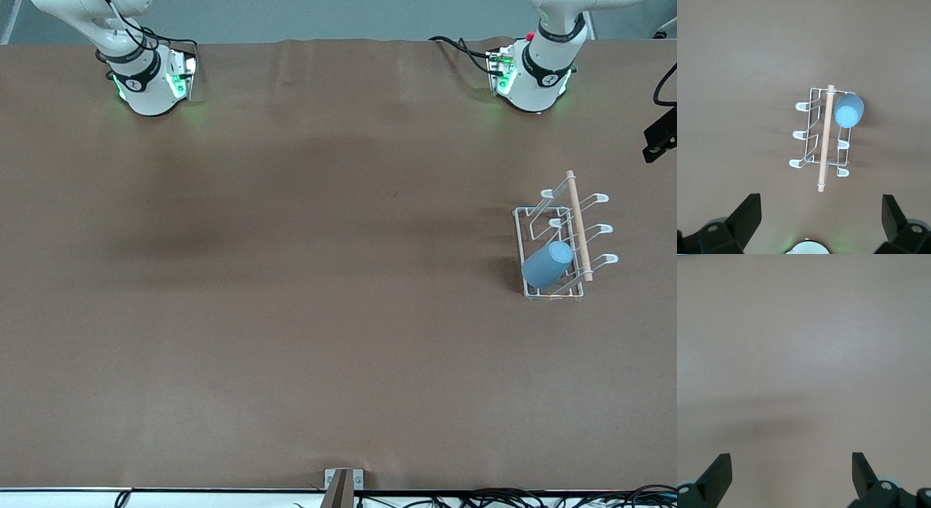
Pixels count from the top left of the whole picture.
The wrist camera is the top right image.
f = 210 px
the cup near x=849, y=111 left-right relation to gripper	Right
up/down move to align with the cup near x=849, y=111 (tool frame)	Up by 3 inches
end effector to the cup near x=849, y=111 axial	12 inches
